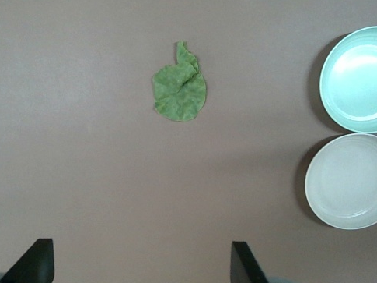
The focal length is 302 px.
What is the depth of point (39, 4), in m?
0.573
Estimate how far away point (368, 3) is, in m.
0.565
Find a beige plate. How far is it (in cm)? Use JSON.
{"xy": [354, 182], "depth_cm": 61.3}
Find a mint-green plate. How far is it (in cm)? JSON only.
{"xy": [364, 79], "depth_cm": 58.0}
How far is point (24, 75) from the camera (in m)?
0.594
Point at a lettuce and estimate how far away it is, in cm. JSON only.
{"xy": [180, 90], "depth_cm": 58.8}
